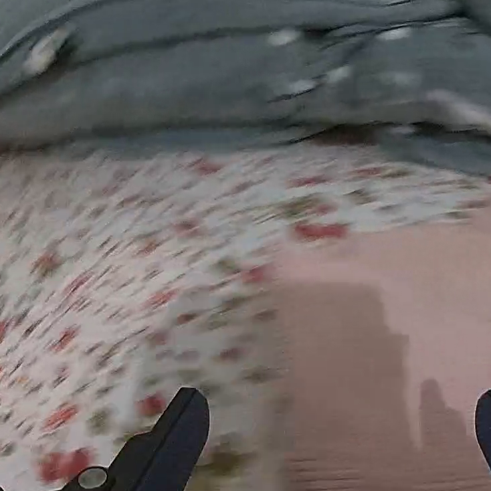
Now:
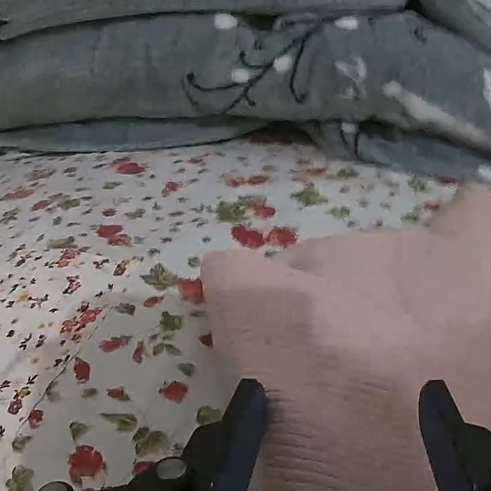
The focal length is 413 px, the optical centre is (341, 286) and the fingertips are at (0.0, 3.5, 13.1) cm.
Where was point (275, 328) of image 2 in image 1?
[325, 312]
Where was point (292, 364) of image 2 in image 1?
[338, 345]
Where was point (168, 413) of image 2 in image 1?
[227, 371]
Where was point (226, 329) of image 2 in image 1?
[281, 310]
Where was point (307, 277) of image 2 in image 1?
[356, 268]
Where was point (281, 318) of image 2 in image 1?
[330, 304]
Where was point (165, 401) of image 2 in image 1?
[225, 362]
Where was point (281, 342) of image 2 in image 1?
[329, 325]
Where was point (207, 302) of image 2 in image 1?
[266, 287]
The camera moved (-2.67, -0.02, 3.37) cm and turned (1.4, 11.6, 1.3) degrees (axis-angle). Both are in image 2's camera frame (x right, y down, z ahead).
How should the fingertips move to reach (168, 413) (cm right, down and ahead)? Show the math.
Match in image 1: (227, 371)
Lens distortion: too large to triangulate
Depth by eye ≈ 13.8 cm
Right of the camera ≈ -6.4 cm
Down from the camera ≈ 4.7 cm
Offset = (right, down, depth) − fingertips = (-6.4, 4.7, 13.8) − (0.0, 3.5, 13.1) = (-6.4, 1.2, 0.7) cm
Between the fingers? no
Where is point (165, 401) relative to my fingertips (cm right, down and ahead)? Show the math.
Match in image 1: (225, 362)
Lens distortion: too large to triangulate
Depth by eye ≈ 14.2 cm
Right of the camera ≈ -6.7 cm
Down from the camera ≈ 4.3 cm
Offset = (right, down, depth) − fingertips = (-6.7, 4.3, 14.2) − (0.0, 3.5, 13.1) = (-6.7, 0.8, 1.1) cm
Between the fingers? no
